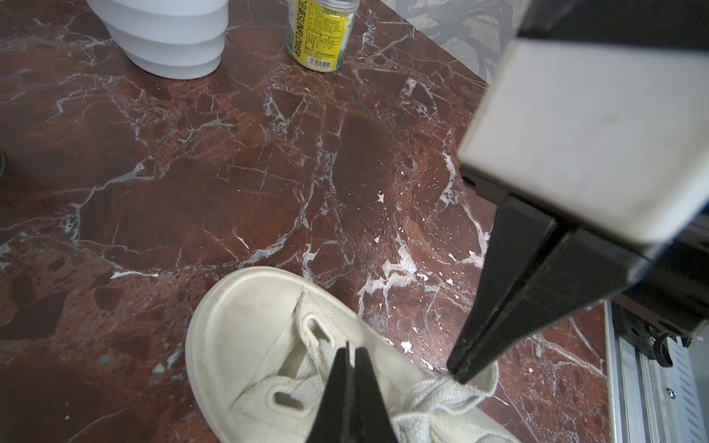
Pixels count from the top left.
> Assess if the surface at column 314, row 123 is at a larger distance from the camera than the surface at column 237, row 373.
yep
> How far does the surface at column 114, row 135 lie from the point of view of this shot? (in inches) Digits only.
8.5
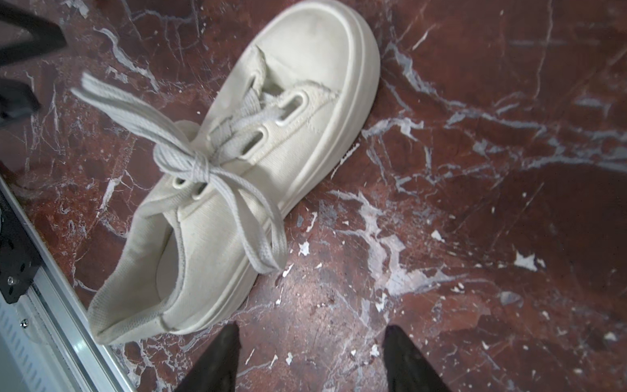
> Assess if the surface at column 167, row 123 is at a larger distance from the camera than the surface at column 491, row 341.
nope
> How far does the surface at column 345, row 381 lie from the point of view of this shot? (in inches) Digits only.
8.1
